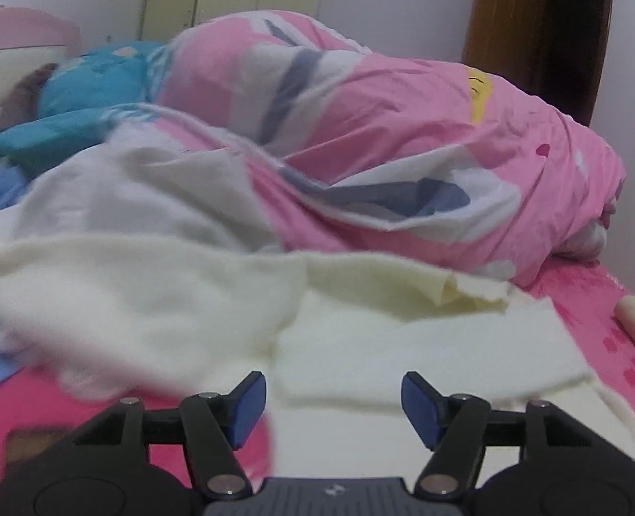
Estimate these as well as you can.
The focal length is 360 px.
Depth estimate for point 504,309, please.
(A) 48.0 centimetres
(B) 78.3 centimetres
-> (A)
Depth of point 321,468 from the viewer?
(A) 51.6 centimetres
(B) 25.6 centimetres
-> (B)
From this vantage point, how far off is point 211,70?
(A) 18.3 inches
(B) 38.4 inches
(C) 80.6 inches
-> (A)
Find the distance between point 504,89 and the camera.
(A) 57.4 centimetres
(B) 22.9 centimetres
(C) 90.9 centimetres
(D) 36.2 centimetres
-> (A)
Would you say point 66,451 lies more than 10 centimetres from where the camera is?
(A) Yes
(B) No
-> (B)
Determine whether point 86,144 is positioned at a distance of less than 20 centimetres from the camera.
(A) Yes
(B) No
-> (B)
